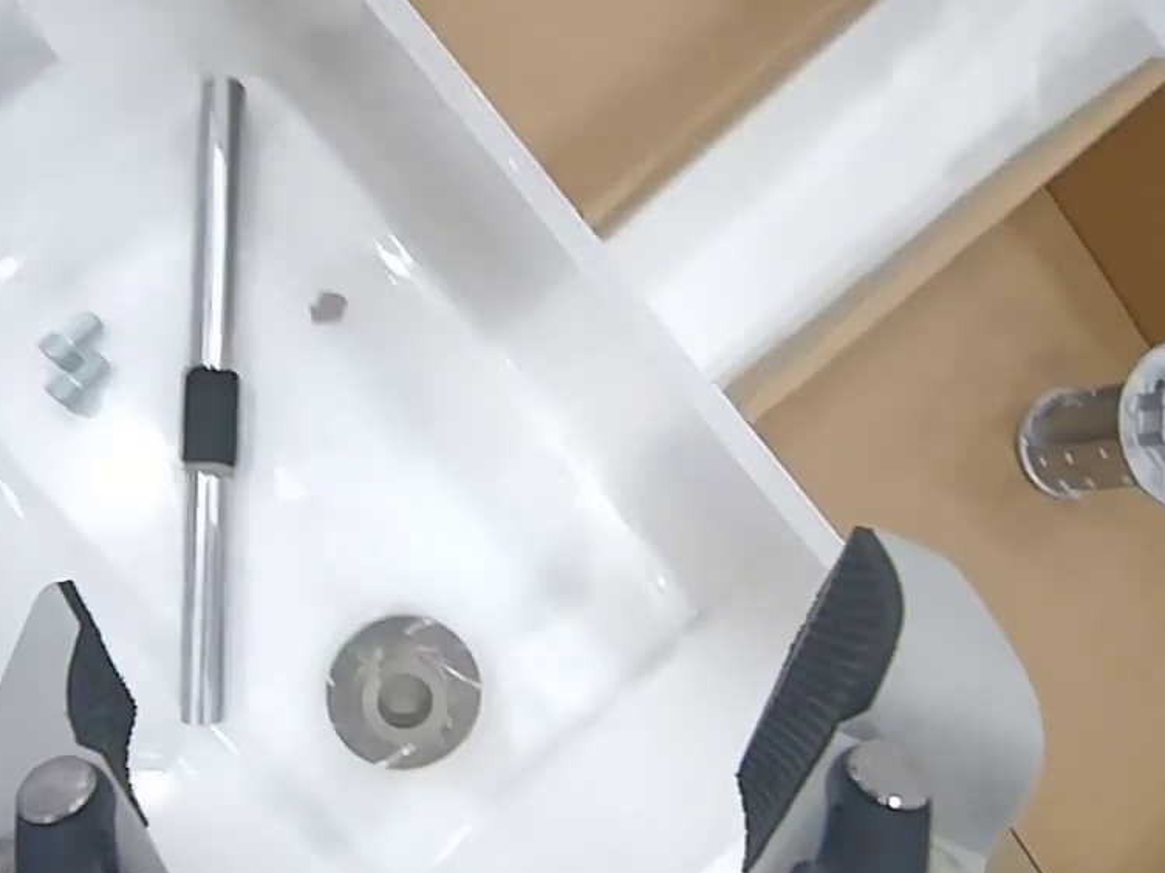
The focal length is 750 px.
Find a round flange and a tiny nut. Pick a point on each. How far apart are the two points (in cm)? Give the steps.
Round flange: at (403, 697), depth ≈ 27.3 cm
Tiny nut: at (324, 308), depth ≈ 27.9 cm
Gap across the image ≈ 14.6 cm
Depth gap = 27.9 − 27.3 = 0.6 cm
Total distance = √(gap across the image² + depth gap²) = √(14.6² + 0.6²) = 14.6 cm
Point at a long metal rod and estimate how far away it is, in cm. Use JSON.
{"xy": [218, 239], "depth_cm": 26.9}
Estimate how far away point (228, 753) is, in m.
0.27
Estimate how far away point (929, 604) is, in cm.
8.4
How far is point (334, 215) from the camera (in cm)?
28.0
